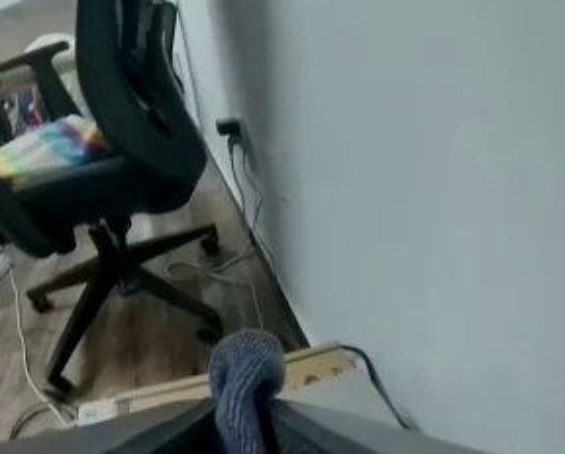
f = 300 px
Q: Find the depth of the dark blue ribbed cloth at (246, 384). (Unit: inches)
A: 3.4 in.
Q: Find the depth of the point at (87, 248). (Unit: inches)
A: 42.3 in.
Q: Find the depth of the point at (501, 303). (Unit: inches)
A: 6.2 in.
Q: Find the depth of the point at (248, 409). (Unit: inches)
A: 3.1 in.
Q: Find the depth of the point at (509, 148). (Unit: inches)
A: 5.4 in.
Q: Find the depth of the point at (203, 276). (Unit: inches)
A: 34.5 in.
